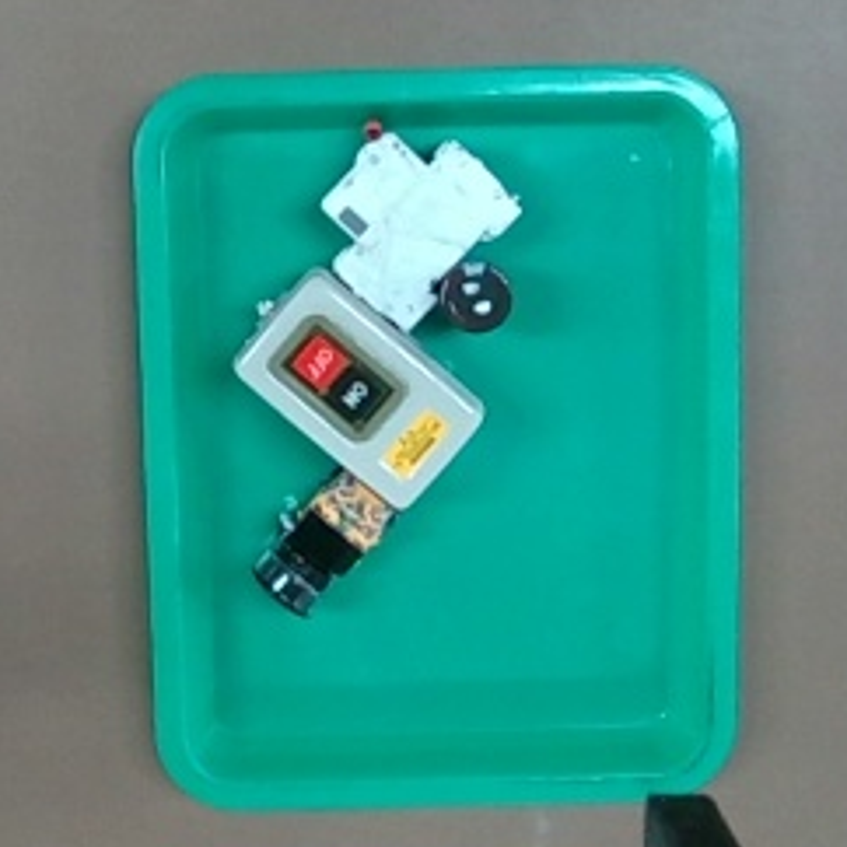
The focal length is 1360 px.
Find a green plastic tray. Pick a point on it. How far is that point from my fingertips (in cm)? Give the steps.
Where the fingertips would meet: pixel (251, 825), depth ≈ 16.4 cm
Green plastic tray: pixel (530, 649), depth ≈ 63.4 cm
Ahead = object depth − fingertip depth = 63.4 − 16.4 = 47.0 cm
Right of the fingertips ≈ 10.1 cm
Down from the fingertips ≈ 9.5 cm
Total distance = √(ahead² + right² + down²) = √(47.0² + 10.1² + 9.5²) = 49.0 cm
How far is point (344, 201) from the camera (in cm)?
58.4
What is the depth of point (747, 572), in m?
0.63
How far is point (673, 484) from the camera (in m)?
0.62
